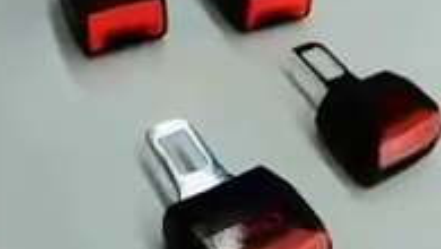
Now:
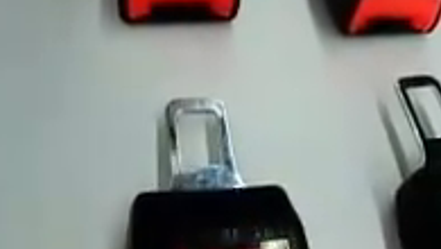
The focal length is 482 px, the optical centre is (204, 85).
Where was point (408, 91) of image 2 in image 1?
[302, 54]
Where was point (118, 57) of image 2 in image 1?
[86, 86]
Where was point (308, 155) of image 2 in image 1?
[248, 120]
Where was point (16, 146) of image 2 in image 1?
[29, 158]
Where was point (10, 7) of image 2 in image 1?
out of view
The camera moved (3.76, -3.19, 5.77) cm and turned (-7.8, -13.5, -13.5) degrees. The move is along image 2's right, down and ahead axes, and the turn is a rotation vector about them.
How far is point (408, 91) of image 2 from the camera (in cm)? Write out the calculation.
In image 1: (302, 54)
Lens distortion: too large to triangulate
Depth by eye ~ 18.6 cm
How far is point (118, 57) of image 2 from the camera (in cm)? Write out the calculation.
In image 1: (86, 86)
Lens distortion: small
Without the rotation = (86, 86) rotated by (7.8, 13.5, 13.5) degrees = (211, 7)
Disparity in x = 211 - 118 = 93 px
Pixels from centre = 211 - 204 = 7 px
Depth = (focal length * move right - pixels from centre * move ahead) / disparity = (482 * 3.76 - 7 * 5.77) / 93 = (1812.32 - 40.39) / 93 = 1771.93 / 93 = 19.1 cm
